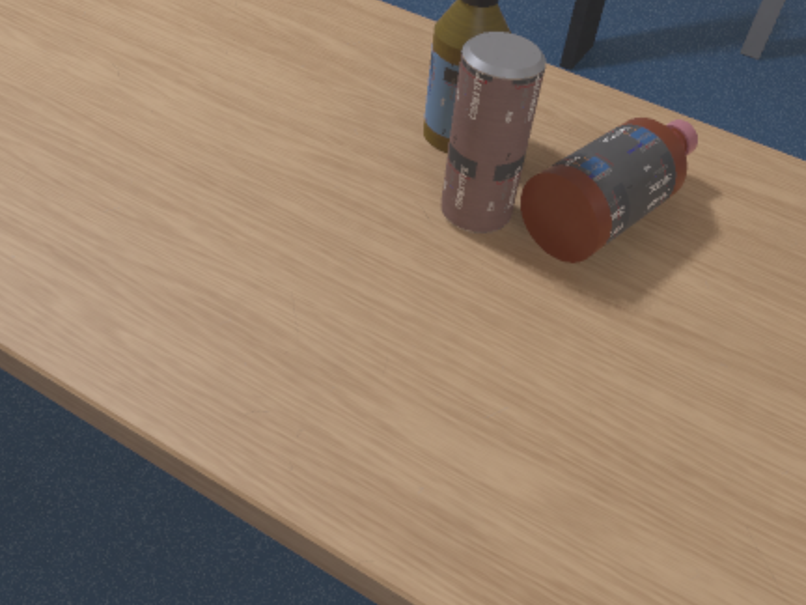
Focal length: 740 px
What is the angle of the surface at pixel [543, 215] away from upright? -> 0°
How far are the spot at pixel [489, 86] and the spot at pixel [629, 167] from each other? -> 12 cm
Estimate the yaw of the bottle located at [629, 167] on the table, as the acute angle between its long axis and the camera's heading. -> 43°
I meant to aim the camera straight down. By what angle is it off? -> 42°
